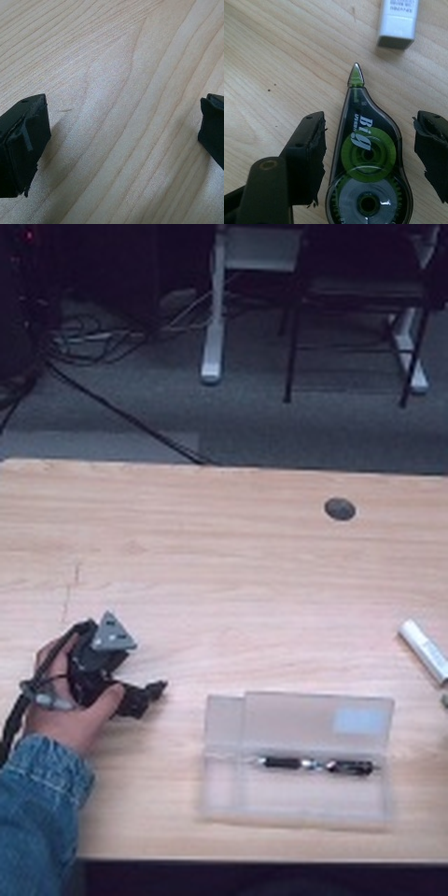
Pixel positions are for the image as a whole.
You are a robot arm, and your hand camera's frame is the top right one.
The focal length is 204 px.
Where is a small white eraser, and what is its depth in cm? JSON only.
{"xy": [398, 21], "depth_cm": 10.9}
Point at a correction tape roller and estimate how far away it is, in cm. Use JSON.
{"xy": [368, 163], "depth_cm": 8.8}
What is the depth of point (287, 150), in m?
0.068
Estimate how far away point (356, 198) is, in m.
0.087
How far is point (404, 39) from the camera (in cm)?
11.1
